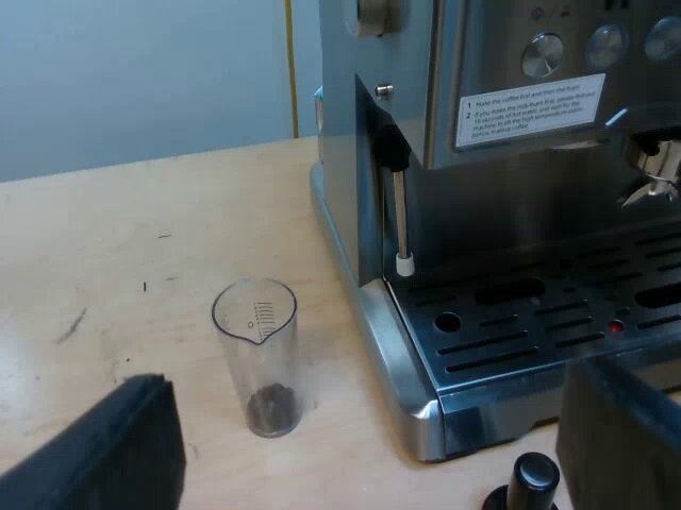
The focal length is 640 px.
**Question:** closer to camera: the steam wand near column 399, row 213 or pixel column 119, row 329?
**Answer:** steam wand near column 399, row 213

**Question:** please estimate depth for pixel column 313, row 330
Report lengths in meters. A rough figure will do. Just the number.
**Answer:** 0.52

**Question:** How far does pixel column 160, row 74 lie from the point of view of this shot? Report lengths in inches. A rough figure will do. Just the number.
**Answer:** 45

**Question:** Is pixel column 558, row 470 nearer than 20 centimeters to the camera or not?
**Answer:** No

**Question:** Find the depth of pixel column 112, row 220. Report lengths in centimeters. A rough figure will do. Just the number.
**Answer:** 64

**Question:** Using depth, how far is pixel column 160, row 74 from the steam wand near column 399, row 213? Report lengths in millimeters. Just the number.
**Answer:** 866

